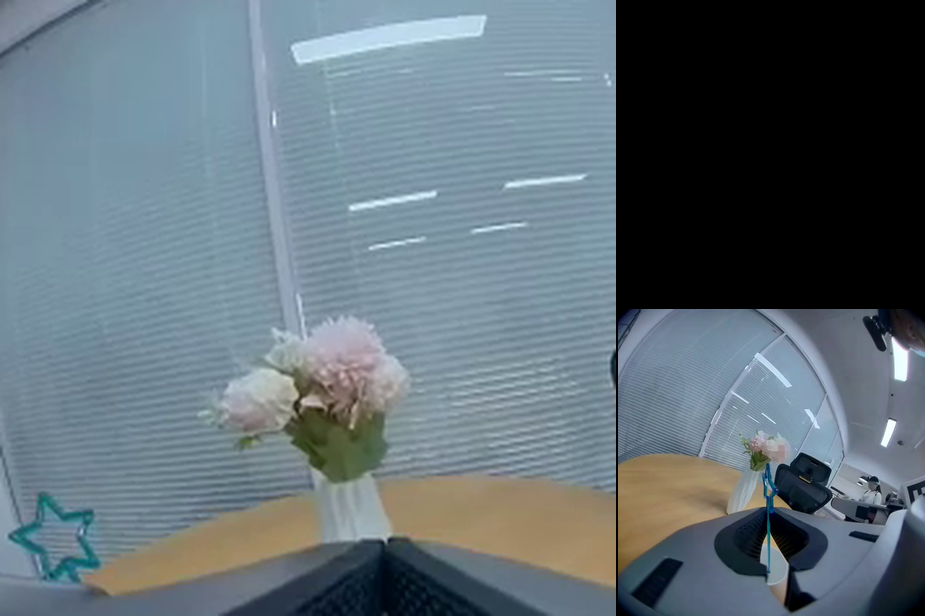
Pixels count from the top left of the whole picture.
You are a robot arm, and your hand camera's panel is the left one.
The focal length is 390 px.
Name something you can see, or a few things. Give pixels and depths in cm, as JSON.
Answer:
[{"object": "star", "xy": [55, 536], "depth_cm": 111.2}]

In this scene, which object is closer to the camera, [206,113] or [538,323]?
[538,323]

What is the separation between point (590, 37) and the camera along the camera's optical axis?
2.730 ft

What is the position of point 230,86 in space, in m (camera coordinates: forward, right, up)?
(1.052, -0.231, 0.615)

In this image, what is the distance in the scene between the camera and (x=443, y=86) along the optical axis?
917 millimetres

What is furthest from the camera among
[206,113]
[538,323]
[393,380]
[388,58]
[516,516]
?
[206,113]

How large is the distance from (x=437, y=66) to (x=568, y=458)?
3.500 ft

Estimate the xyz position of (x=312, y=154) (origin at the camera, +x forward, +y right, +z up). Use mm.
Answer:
(980, 6, 388)

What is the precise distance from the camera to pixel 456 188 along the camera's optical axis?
0.893 meters

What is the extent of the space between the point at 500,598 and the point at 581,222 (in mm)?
1019

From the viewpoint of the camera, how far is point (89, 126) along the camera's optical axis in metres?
1.163

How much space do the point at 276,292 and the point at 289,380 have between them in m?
0.713

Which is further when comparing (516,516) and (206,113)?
(206,113)

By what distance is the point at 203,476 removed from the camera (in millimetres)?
999

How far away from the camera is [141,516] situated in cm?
103.8

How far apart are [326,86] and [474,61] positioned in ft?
1.307

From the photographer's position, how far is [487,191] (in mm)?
875

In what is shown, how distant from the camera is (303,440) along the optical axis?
1.048 feet
